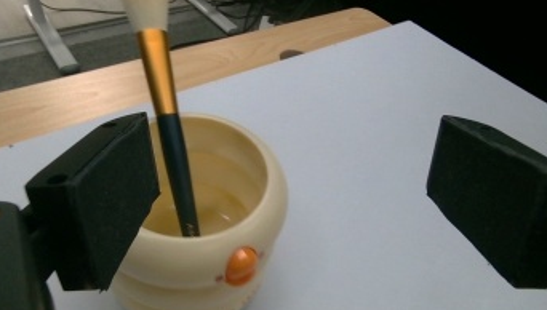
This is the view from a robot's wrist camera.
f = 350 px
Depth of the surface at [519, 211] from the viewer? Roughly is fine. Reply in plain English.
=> Close to 7 centimeters.
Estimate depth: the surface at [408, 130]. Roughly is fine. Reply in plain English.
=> The depth is 39 centimeters.
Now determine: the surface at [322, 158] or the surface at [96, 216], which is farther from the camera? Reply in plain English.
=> Farther: the surface at [322, 158]
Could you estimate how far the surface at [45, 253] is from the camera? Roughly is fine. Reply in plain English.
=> Somewhere near 7 centimeters.
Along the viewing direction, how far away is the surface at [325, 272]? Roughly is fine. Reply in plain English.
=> The surface at [325, 272] sits about 25 centimeters away.
